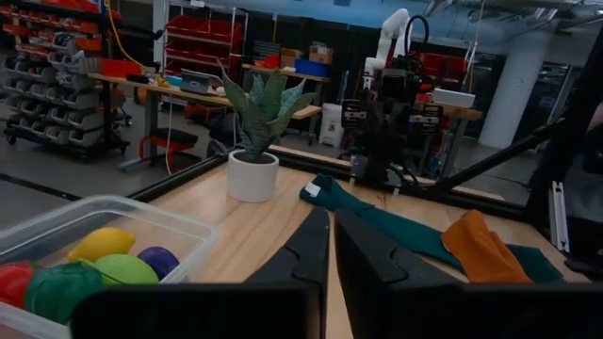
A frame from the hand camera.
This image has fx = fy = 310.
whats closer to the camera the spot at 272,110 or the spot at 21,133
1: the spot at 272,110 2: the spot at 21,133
1
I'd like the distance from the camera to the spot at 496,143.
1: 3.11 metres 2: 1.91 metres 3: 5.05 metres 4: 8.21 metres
3
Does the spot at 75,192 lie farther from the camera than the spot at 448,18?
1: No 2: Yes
1
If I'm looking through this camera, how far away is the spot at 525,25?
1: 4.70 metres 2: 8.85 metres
1
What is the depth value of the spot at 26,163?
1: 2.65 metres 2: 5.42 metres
1
